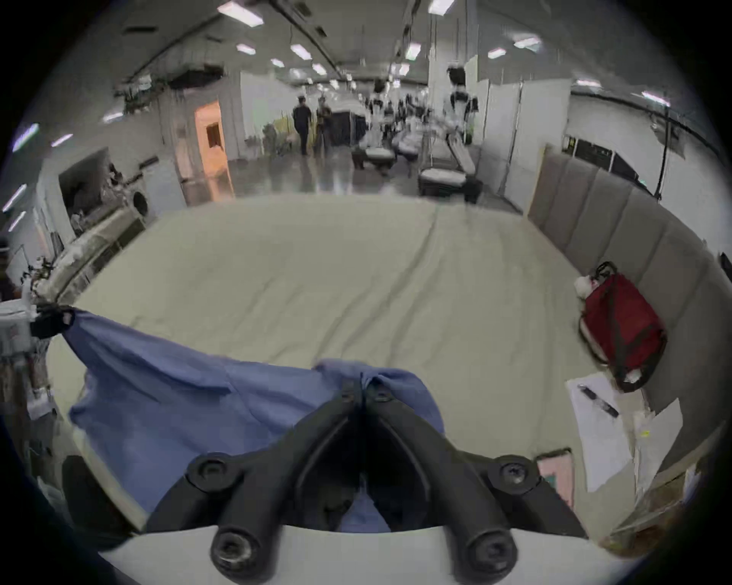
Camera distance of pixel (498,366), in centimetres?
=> 28.4 cm
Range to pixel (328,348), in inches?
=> 12.3 in
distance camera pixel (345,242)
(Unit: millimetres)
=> 539 mm
